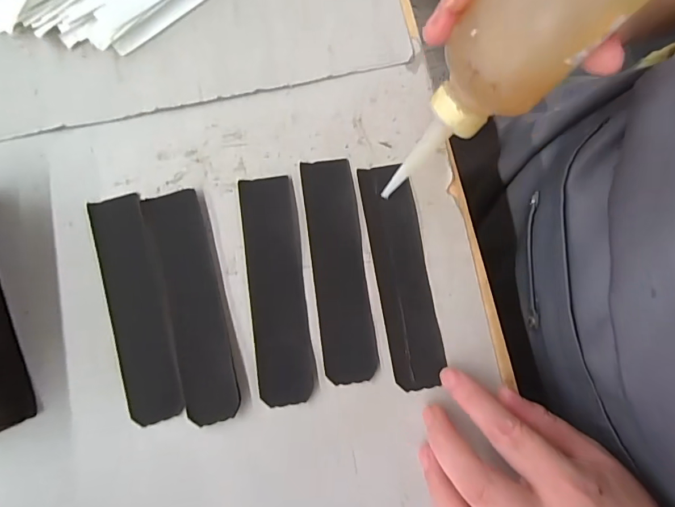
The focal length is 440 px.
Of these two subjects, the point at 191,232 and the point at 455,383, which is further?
the point at 191,232

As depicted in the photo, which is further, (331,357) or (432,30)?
(331,357)

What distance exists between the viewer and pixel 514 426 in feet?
0.727

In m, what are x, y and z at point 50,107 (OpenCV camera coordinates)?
(-0.190, -0.097, 0.316)

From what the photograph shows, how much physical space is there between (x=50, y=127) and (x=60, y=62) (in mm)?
48

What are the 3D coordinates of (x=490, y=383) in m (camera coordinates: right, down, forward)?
(0.091, 0.077, 0.253)

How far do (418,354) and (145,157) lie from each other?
0.714 feet

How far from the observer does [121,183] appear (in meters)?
0.301

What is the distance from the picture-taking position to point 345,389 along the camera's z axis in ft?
0.858

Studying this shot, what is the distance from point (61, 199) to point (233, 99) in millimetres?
127

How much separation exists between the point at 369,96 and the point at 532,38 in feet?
0.423

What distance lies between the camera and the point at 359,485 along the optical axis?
254mm

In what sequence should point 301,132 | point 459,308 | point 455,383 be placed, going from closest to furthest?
point 455,383
point 459,308
point 301,132

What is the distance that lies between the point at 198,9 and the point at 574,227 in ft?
0.964

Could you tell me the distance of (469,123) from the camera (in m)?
0.224

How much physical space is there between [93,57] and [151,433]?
9.88 inches

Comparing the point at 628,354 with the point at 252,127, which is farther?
the point at 252,127

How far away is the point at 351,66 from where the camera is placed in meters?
0.302

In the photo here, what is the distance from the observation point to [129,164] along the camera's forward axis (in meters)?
0.304

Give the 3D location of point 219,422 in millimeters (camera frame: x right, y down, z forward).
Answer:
(-67, 98, 263)

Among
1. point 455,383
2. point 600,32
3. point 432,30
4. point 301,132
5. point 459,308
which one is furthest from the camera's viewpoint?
point 301,132

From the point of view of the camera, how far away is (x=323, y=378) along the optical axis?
0.265 metres

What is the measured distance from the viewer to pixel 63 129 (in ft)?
1.016
